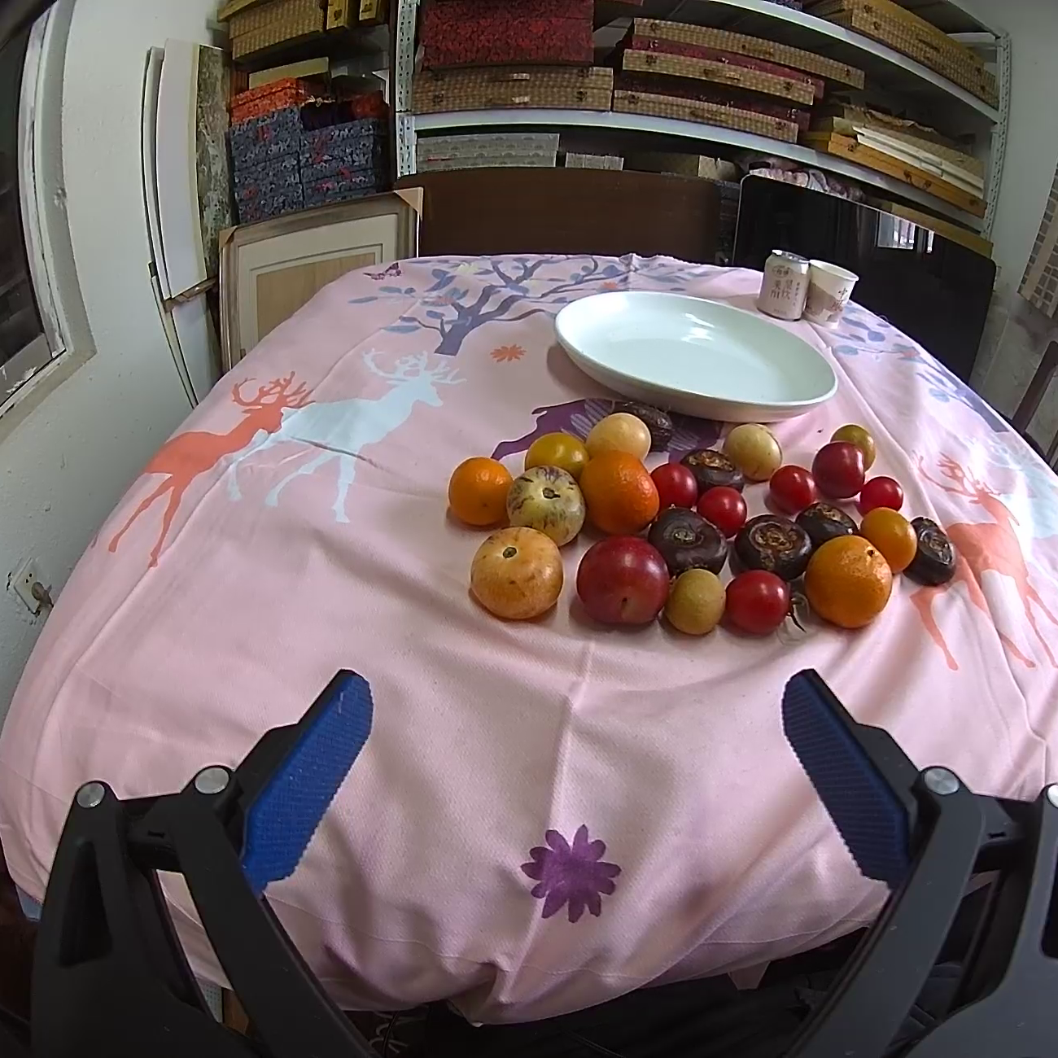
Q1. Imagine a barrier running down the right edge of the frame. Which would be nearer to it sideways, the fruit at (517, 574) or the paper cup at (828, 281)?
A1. the paper cup

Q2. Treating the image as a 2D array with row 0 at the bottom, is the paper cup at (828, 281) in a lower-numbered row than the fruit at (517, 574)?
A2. no

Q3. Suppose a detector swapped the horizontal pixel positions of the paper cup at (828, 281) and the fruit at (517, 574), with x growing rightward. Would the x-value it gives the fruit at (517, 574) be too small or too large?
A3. too large

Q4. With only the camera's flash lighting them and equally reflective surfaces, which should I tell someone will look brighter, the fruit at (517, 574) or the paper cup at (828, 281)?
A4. the fruit

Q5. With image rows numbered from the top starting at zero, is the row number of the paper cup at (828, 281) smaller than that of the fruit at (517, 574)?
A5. yes

